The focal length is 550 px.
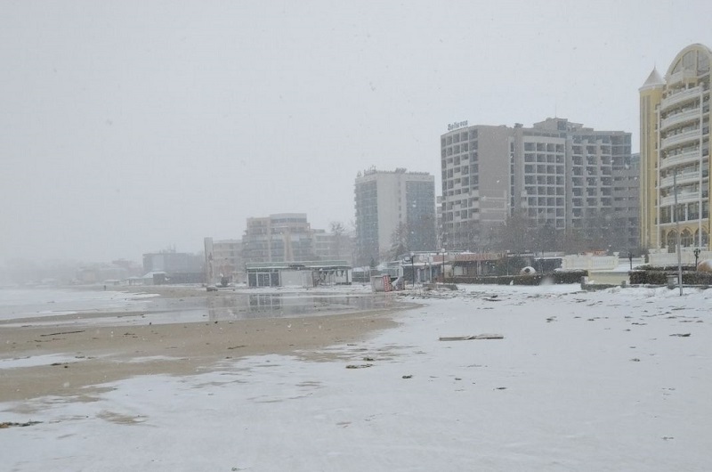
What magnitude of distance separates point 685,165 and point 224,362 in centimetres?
5748

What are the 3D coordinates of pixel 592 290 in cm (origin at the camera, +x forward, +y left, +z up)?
(3291, -1407, -326)

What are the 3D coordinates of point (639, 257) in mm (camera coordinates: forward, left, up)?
(54062, -27721, -2132)

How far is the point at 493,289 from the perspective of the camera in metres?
43.4

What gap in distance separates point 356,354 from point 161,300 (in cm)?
4828

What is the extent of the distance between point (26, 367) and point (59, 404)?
633cm

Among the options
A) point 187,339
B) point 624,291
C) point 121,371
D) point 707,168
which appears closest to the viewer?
point 121,371

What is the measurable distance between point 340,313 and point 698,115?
4540 centimetres

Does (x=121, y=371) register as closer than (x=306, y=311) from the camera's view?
Yes

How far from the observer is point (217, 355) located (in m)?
14.9

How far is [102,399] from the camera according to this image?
9430 mm

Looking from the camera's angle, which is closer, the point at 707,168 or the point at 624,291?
the point at 624,291

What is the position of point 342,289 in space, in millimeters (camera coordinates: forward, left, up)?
(66250, 1653, -6453)

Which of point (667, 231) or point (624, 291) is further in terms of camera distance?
point (667, 231)

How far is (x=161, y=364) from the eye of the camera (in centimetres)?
1370

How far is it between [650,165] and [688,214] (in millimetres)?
11765

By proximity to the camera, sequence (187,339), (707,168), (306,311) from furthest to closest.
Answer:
(707,168) → (306,311) → (187,339)

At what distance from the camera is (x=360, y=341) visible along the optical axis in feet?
55.4

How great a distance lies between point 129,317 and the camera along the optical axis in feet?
111

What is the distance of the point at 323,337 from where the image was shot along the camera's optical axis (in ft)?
61.5

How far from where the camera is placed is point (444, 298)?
3812 centimetres

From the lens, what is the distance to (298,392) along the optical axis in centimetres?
929

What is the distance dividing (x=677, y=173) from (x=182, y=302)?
5134 centimetres
